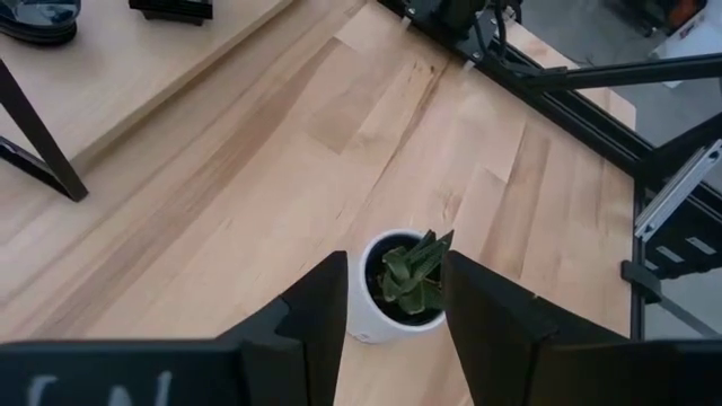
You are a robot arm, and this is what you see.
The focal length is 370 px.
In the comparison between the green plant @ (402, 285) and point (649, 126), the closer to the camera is the green plant @ (402, 285).
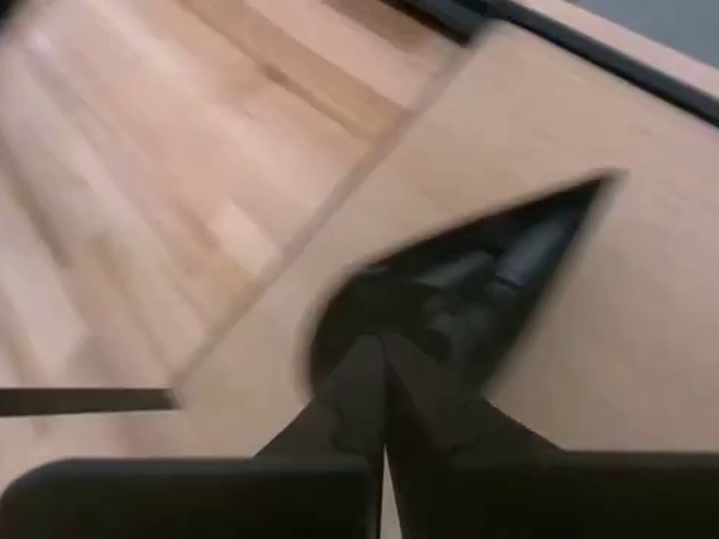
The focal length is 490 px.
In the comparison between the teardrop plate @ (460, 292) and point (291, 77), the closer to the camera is the teardrop plate @ (460, 292).
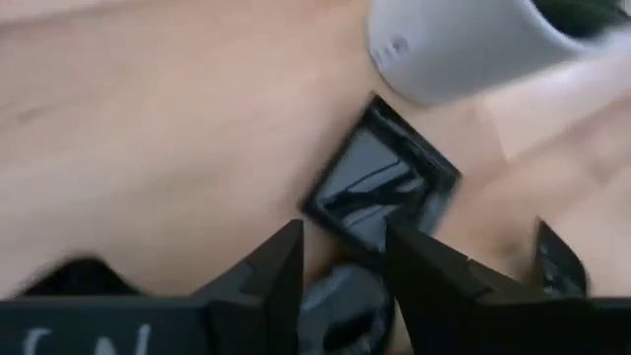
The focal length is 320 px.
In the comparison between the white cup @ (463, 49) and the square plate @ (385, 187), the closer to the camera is the white cup.
